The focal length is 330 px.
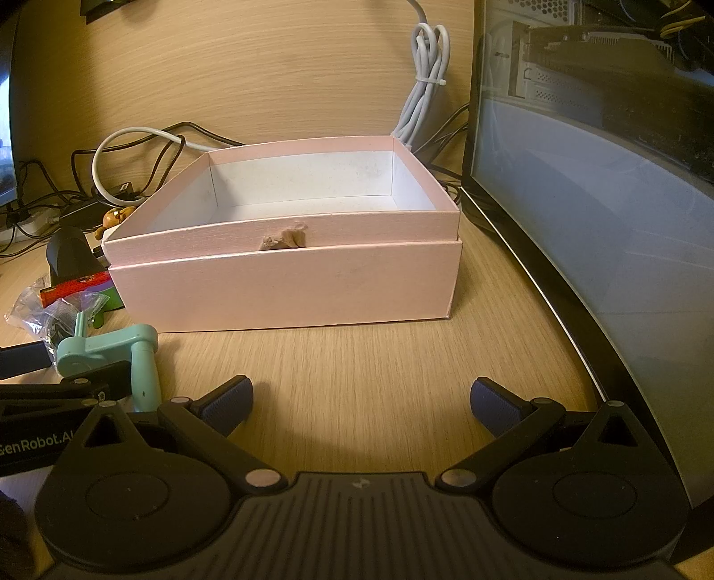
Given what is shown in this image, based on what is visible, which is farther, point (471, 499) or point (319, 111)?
point (319, 111)

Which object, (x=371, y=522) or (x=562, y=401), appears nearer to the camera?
(x=371, y=522)

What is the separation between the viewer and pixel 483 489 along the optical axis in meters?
0.054

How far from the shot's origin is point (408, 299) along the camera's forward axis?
0.632 ft

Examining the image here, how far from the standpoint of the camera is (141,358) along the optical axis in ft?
0.431

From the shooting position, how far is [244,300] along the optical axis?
180 millimetres

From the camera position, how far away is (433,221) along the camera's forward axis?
0.498 ft

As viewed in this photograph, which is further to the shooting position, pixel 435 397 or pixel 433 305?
pixel 433 305

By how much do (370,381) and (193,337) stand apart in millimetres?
105

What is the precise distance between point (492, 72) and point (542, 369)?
0.243m

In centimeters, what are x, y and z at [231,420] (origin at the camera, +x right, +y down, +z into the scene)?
(-4.9, 4.4, 11.4)

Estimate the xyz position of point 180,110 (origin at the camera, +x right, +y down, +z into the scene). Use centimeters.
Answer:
(-22.3, -23.9, 31.6)

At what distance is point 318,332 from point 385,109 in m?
0.279

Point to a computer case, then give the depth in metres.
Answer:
(592, 179), 0.126 metres

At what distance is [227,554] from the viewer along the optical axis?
1.44 inches

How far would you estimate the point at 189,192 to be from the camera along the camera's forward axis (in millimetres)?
235

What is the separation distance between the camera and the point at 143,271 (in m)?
0.146

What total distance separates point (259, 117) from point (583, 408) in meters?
0.411
